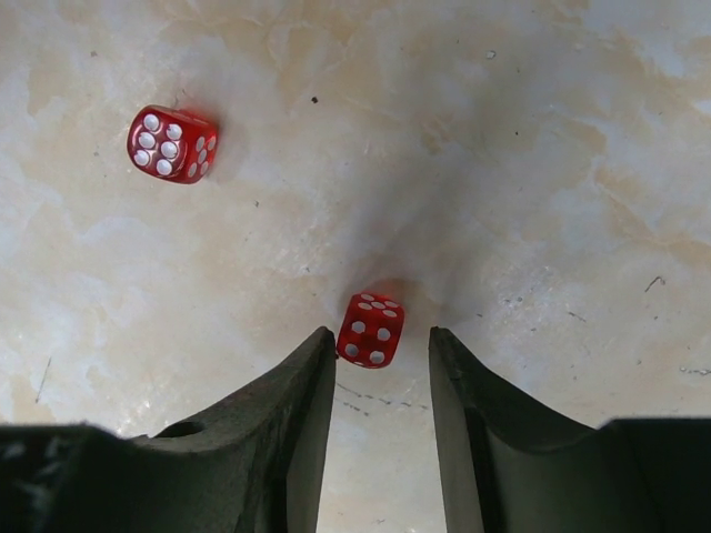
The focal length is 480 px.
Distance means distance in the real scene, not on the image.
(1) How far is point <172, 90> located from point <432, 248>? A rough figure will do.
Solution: Close to 9 cm.
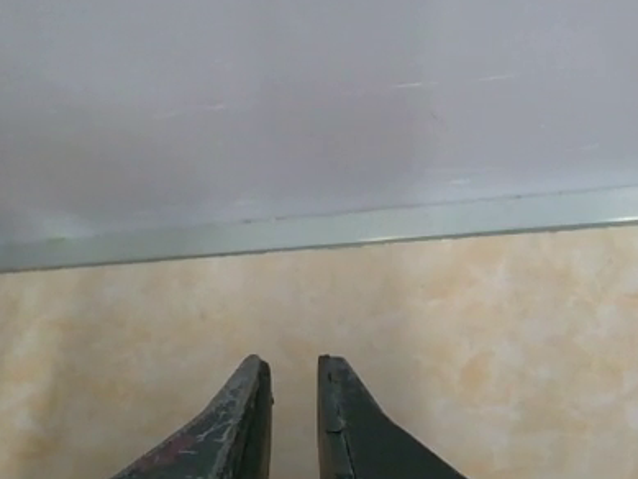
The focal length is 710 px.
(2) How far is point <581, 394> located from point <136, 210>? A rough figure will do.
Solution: Close to 30 cm.
